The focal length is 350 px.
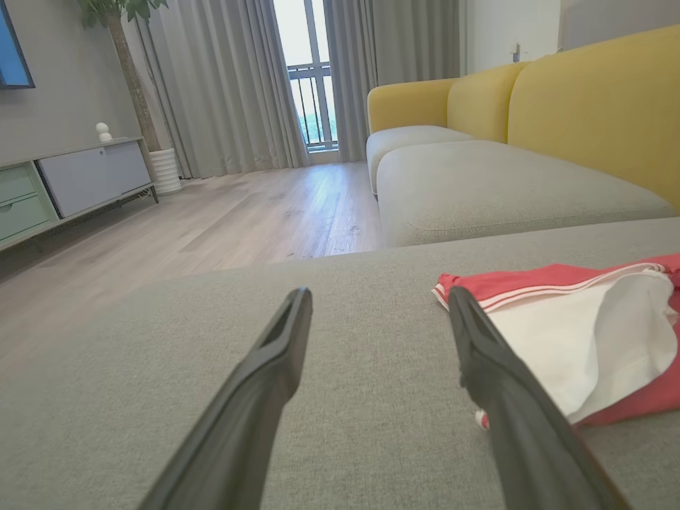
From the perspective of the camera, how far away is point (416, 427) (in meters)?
0.196

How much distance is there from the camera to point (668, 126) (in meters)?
0.648

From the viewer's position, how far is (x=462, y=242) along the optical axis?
0.435 metres

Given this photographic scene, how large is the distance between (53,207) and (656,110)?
2511 mm

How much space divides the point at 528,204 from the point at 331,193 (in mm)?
1894

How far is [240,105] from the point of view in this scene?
3558 mm

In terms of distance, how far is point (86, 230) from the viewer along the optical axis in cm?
231.2

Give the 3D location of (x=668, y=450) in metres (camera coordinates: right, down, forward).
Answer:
(0.174, 0.105, 0.155)

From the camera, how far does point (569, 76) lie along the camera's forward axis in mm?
1005

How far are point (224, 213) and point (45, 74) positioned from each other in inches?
56.61

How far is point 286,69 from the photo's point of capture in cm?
342.2

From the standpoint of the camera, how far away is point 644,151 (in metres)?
0.718

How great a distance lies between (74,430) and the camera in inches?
9.45

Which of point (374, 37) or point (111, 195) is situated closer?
point (111, 195)

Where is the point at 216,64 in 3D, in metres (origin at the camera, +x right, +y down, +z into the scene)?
(-1.157, -1.800, 3.429)

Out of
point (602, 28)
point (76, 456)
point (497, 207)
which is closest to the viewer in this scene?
point (76, 456)

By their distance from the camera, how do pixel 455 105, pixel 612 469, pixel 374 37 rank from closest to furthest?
pixel 612 469, pixel 455 105, pixel 374 37

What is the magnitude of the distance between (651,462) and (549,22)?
209.8 cm

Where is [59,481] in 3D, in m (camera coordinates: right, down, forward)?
(-0.164, 0.132, 0.204)

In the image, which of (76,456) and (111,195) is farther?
(111,195)

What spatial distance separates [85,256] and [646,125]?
2277mm

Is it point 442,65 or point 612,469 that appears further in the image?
point 442,65

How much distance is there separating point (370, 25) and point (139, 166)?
7.630 feet
